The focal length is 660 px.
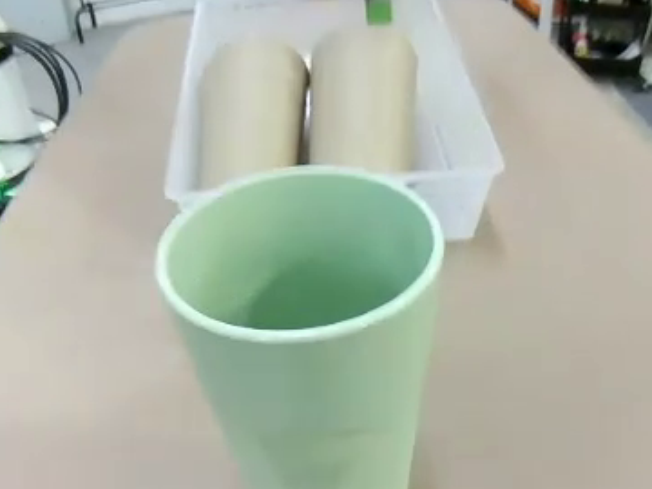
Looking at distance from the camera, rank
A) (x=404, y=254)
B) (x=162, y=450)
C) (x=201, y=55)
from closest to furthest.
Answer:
1. (x=404, y=254)
2. (x=162, y=450)
3. (x=201, y=55)

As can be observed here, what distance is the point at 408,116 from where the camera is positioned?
1.554 ft

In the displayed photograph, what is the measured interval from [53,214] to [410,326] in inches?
17.72

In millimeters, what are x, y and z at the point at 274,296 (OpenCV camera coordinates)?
(-19, 18, 237)

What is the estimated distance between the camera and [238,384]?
17.8 centimetres

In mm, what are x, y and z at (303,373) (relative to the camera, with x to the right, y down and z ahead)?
(-6, 34, 169)

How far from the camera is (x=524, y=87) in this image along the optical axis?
68.1cm

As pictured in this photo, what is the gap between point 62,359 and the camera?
0.393 meters

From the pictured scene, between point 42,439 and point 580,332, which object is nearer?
point 42,439

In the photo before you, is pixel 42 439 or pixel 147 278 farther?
pixel 147 278

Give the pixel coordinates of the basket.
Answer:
(460, 169)

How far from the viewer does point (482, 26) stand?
863 millimetres

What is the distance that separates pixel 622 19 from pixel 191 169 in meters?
2.879

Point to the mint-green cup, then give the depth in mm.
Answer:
[305,386], 172 mm

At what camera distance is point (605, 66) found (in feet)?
9.330

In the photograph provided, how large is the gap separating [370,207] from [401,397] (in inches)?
2.49

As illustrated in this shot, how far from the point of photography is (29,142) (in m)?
0.893

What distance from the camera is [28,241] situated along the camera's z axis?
1.665ft

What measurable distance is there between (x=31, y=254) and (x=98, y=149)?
174 mm
